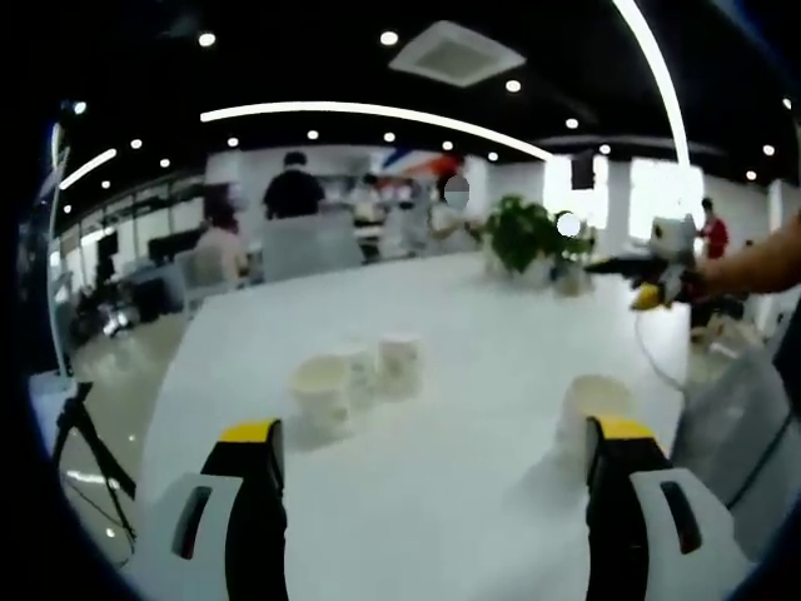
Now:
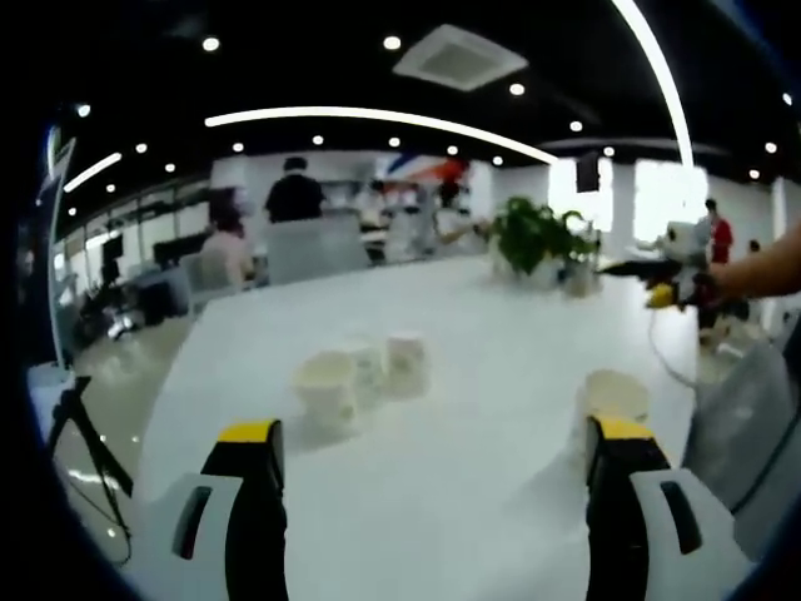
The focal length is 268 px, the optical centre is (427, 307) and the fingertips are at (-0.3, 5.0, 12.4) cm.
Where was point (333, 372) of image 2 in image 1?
[327, 375]
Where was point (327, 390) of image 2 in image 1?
[321, 394]
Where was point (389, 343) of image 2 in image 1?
[382, 346]
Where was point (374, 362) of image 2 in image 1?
[368, 365]
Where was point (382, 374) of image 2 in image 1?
[375, 375]
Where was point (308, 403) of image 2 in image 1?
[303, 406]
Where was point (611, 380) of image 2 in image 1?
[597, 383]
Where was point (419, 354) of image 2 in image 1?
[412, 357]
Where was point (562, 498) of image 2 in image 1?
[554, 498]
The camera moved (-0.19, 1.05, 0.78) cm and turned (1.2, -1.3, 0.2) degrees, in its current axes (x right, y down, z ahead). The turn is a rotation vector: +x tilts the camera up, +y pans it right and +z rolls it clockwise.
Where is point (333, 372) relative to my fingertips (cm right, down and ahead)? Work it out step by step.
In image 1: (327, 375)
Lens distortion: small
Without the rotation = (327, 375) rotated by (-1.2, 1.3, -0.2) degrees = (334, 381)
Shift in y = 381 − 372 = 9 px, too small to triangulate
Depth by eye ≈ 27.5 cm
Right of the camera ≈ -10.3 cm
Down from the camera ≈ 7.0 cm
Offset = (right, down, depth) − fingertips = (-10.3, 7.0, 27.5) − (-0.3, 5.0, 12.4) = (-10.0, 2.0, 15.1) cm
Would closing now pinch that exact spot? no
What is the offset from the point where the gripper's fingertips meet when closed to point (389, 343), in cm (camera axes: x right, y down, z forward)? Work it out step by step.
In image 1: (382, 346)
Lens distortion: small
Without the rotation = (382, 346) rotated by (-1.2, 1.3, -0.2) degrees = (388, 352)
Shift in y = 352 − 343 = 9 px, too small to triangulate
Depth by eye ≈ 33.9 cm
Right of the camera = (x − centre x) × depth ÷ focal length = (389 − 427) × 33.9 ÷ 268 = -4.8 cm
Down from the camera = (y − centre y) × depth ÷ focal length = (343 − 307) × 33.9 ÷ 268 = 4.6 cm
Offset = (right, down, depth) − fingertips = (-4.8, 4.6, 33.9) − (-0.3, 5.0, 12.4) = (-4.5, -0.4, 21.5) cm
Would closing now pinch that exact spot? no
